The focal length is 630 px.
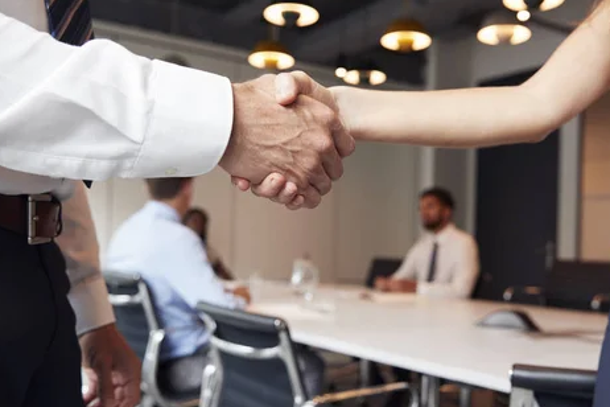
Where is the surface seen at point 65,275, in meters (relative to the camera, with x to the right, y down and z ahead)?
(-0.33, 0.10, 0.88)

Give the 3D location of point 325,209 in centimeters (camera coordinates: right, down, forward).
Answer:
(23, 7, 722)

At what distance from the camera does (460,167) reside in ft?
23.8

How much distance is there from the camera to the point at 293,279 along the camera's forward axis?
10.9 ft

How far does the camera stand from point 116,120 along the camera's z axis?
0.64m

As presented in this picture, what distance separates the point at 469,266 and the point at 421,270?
19.4 inches

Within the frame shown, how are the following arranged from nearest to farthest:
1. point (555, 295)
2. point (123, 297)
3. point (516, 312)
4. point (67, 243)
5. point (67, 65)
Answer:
point (67, 65), point (67, 243), point (516, 312), point (123, 297), point (555, 295)

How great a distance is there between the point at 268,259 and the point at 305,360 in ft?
13.7

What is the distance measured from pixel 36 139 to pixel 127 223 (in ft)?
8.73

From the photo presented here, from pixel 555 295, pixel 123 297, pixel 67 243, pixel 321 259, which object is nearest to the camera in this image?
pixel 67 243

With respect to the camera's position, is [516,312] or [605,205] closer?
[516,312]

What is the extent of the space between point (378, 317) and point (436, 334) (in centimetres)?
49

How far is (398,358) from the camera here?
169 centimetres

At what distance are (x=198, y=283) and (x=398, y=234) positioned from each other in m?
5.19

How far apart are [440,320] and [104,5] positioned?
4642 millimetres

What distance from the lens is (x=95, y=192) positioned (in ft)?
18.9

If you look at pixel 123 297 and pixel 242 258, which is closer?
pixel 123 297

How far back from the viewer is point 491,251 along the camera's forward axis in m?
6.87

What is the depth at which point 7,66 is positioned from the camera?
61 centimetres

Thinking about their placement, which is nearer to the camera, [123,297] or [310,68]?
[123,297]

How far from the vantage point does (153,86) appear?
26.6 inches

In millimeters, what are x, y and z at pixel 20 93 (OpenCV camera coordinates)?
(-273, -106, 611)

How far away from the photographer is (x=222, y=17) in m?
6.59
